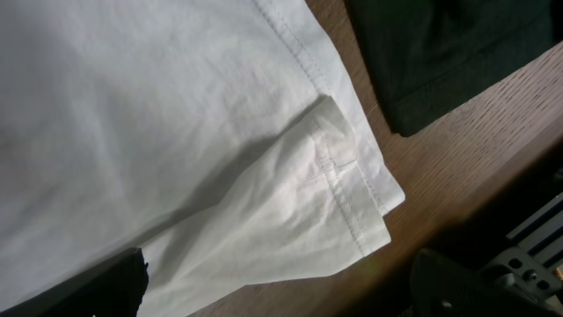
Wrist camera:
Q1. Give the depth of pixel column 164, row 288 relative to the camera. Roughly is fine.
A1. 19 cm

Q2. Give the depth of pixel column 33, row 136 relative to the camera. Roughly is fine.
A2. 15 cm

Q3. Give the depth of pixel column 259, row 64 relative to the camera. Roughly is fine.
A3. 15 cm

